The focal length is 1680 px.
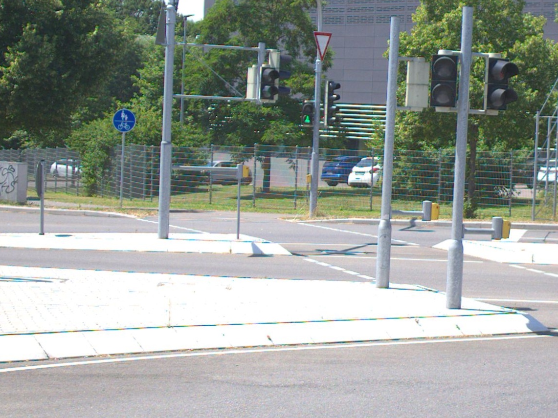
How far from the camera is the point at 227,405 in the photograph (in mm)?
10823

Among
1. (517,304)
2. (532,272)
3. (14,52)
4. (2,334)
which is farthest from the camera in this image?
(14,52)

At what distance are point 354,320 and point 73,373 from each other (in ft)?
14.1

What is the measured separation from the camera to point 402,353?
14.5 metres

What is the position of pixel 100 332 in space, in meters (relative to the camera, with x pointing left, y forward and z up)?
(1.44, 13.55, -0.99)

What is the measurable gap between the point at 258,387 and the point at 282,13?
5174 cm

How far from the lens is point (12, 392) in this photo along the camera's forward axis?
11.0 m

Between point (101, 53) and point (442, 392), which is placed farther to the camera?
point (101, 53)

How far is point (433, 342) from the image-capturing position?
51.2ft

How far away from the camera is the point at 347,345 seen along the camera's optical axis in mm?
15093

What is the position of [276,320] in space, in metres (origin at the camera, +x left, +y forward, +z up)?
(0.02, 15.37, -1.02)

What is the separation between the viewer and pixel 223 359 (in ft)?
44.1

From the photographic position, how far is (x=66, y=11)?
2001 inches

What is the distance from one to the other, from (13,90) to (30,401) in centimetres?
4149

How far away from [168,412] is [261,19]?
52560mm

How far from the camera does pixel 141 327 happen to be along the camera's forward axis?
14.1 meters

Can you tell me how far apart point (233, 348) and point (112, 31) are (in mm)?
38027

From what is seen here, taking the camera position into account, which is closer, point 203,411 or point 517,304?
point 203,411

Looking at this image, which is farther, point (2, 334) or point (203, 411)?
point (2, 334)

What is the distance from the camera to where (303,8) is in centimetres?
6156

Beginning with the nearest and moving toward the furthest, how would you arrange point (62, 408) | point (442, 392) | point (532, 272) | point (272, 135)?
point (62, 408)
point (442, 392)
point (532, 272)
point (272, 135)

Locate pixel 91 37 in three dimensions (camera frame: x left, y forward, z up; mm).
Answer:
(5723, 51466, 5211)

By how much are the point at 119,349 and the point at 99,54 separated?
39.0 m
